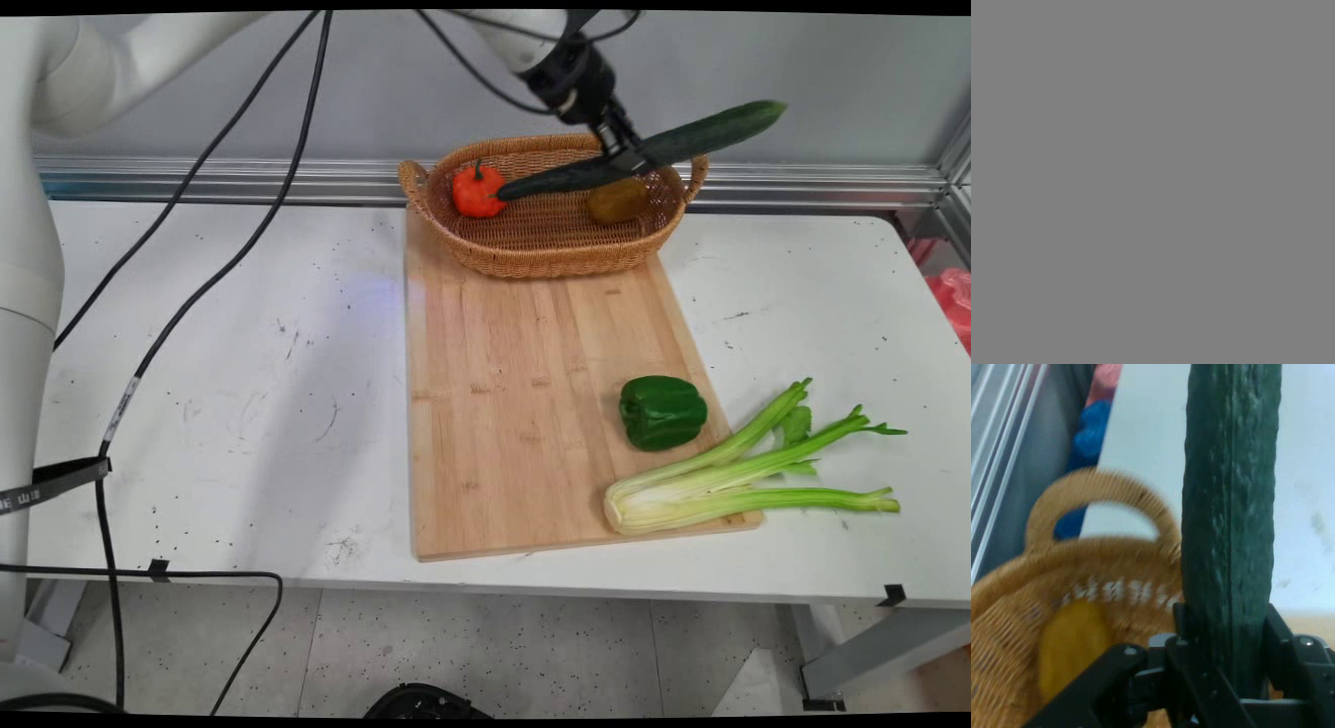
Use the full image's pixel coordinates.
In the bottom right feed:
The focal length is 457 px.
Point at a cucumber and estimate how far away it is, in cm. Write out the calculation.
Location: (1231, 515)
Edge pixels: (1181, 526), (1273, 530)
Size in pixels = √((1273 - 1181)² + (530 - 526)²) = 92 px
Actual size ≈ 2.9 cm
Depth = focal length × actual size / size in pixels = 457 × 2.9 / 92 = 14.4 cm
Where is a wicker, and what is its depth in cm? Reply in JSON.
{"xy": [975, 668], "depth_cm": 33.8}
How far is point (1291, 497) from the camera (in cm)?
41.4
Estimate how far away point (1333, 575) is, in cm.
37.9
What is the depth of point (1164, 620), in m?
0.35
